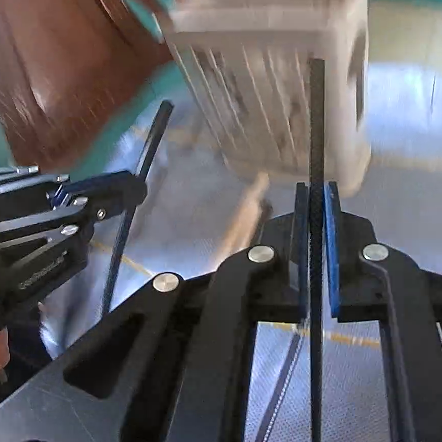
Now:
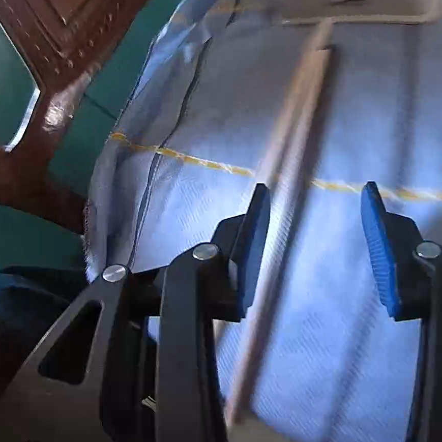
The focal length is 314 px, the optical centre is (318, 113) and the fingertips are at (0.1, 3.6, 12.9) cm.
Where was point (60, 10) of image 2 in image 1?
[45, 109]
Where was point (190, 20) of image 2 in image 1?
[149, 137]
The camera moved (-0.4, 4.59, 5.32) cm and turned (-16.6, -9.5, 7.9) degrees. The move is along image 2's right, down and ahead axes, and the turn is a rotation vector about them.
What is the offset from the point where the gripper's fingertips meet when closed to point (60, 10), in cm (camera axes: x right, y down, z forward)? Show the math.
Match in image 1: (45, 109)
Lens distortion: large, but it has little effect on this depth
Without the rotation = (45, 109) rotated by (16.6, 9.5, -7.9) degrees = (116, 53)
Parallax in x = 116 - 60 = 56 px
Pixels from centre = 116 - 318 = -202 px
Depth = (focal length × move right - pixels from centre × move ahead) / parallax = (314 × (-0.4) - (-202) × 5.32) / 56 = (-125.6 - (-1074.64)) / 56 = 949.04 / 56 = 16.9 cm
Right of the camera ≈ -19.9 cm
Down from the camera ≈ -7.9 cm
From the fingertips = (right, down, depth) - fingertips = (-19.9, -7.9, 16.9) - (0.1, 3.6, 12.9) = (-20.0, -11.5, 4.0) cm
Between the fingers? no
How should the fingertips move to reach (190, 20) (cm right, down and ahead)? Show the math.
Match in image 1: (149, 137)
Lens distortion: too large to triangulate
Depth by eye ≈ 27.9 cm
Right of the camera ≈ -12.5 cm
Down from the camera ≈ -9.1 cm
From the fingertips = (right, down, depth) - fingertips = (-12.5, -9.1, 27.9) - (0.1, 3.6, 12.9) = (-12.6, -12.7, 15.0) cm
Between the fingers? no
